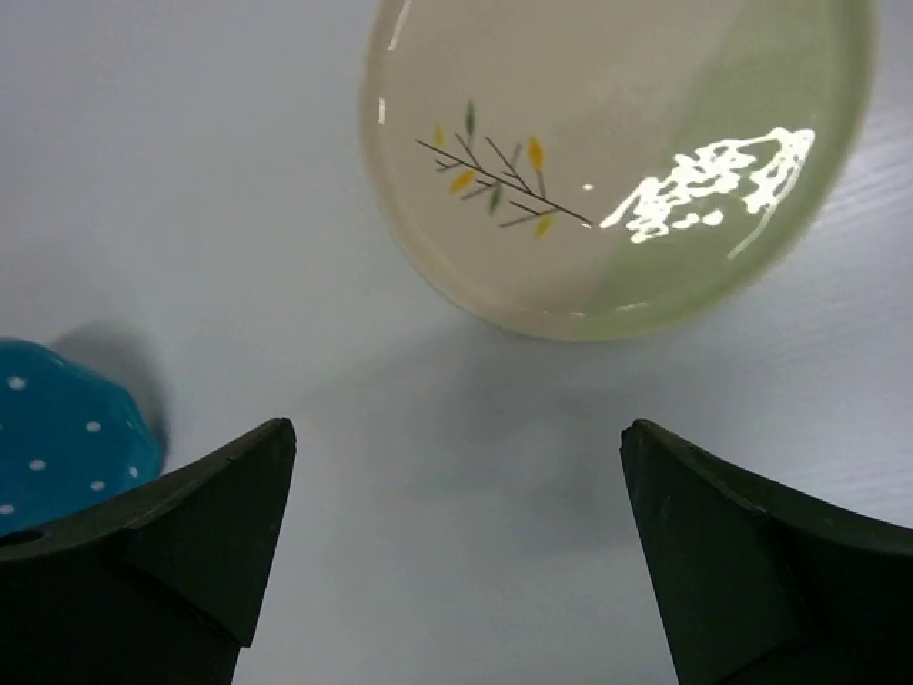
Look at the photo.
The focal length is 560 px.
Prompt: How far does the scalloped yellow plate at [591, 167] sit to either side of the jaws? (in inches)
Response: Right 2.3 inches.

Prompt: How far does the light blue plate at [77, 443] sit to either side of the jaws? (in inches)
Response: Left 8.4 inches.

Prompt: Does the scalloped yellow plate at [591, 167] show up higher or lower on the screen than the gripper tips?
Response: Higher.

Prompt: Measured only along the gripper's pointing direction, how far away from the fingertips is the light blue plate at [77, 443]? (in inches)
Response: About 3.3 inches.

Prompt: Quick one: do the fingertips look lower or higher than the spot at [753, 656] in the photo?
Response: Higher.

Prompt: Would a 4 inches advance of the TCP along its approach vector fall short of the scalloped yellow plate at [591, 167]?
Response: Yes.

